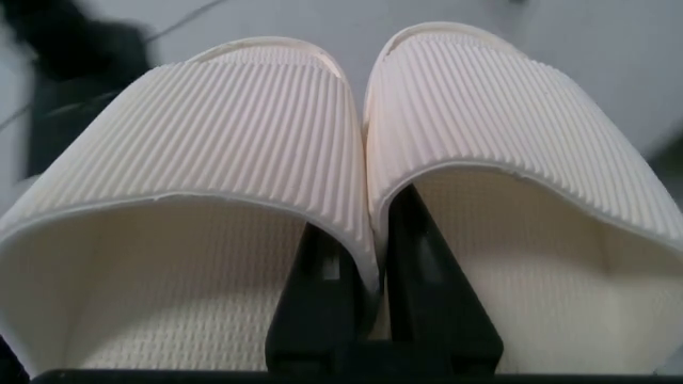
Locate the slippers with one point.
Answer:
(213, 139)

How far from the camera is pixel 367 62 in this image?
35.51 inches

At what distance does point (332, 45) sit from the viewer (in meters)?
0.95
